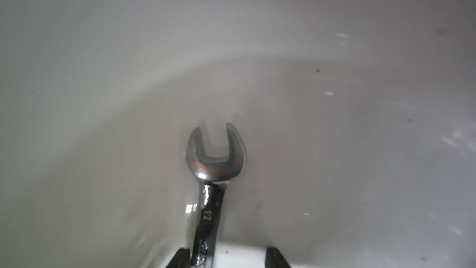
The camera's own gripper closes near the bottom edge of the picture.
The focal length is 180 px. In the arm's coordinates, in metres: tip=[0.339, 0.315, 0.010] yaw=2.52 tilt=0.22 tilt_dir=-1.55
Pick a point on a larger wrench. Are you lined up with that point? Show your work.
Larger wrench: at (212, 208)
Spot straight below the gripper: (225, 254)
Error right in the image ≈ -0.007 m
Error up in the image ≈ 0.027 m
Image right, in the arm's axes = (cos(yaw), sin(yaw)) = (cos(2.52), sin(2.52)) = (-0.813, 0.582)
Image up, in the arm's axes = (-sin(yaw), cos(yaw)) = (-0.582, -0.813)
Move = error right × image right + error up × image up = -0.007 × (-0.813, 0.582) + 0.027 × (-0.582, -0.813) = (-0.010, -0.026) m
Goal = tip + move = (0.339, 0.315) + (-0.010, -0.026) = (0.329, 0.289) m
Distance to move = √((-0.010)² + (-0.026)²) = 0.028 m
Lined up (within 0.02 m)? 0.028 ≥ 0.02, so no
